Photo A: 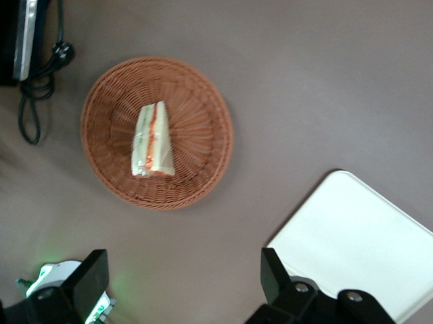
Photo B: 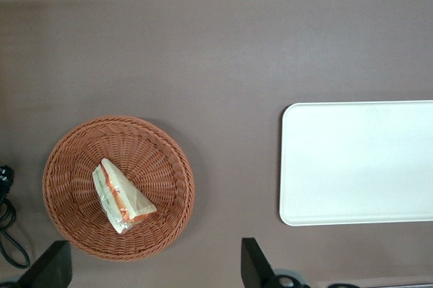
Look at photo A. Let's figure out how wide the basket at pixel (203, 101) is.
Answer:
29.3 cm.
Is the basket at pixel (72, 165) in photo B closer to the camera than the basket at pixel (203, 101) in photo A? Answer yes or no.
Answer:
No.
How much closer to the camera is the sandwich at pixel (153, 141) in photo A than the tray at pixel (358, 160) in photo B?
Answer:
15.9 cm.
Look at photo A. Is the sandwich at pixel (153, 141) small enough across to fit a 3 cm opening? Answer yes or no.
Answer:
No.
